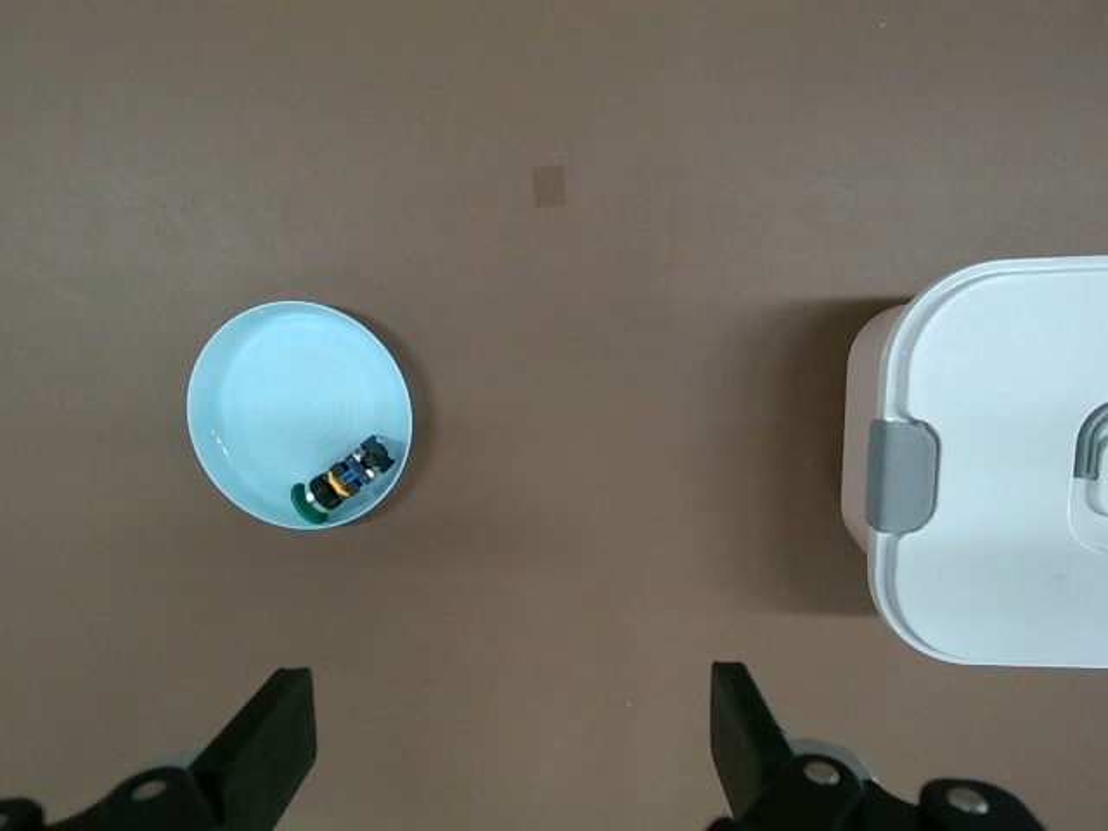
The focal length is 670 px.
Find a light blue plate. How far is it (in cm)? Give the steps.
Position in the image: (295, 381)
Edge pixels: (299, 302), (299, 528)
Size in the image = 528 - 302 = 226 px
Real size ≈ 18.4 cm
Depth = focal length × real size / size in the image = 670 × 18.4 / 226 = 54.5 cm
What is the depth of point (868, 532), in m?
0.399
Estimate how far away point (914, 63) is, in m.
0.480
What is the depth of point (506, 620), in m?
0.570
